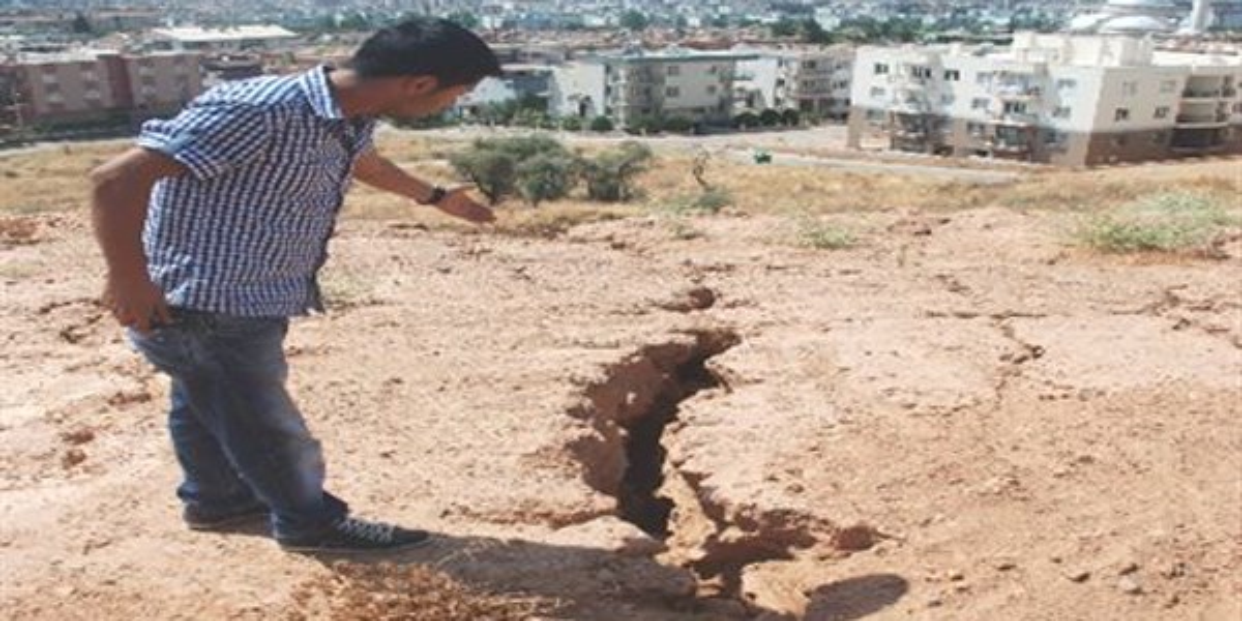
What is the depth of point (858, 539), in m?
3.398
